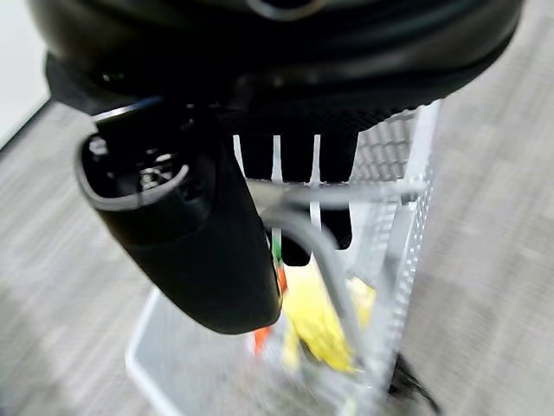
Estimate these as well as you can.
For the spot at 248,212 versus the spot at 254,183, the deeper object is the spot at 254,183.
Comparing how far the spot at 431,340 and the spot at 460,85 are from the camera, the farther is the spot at 431,340.
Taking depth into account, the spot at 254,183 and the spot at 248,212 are 44 mm apart.
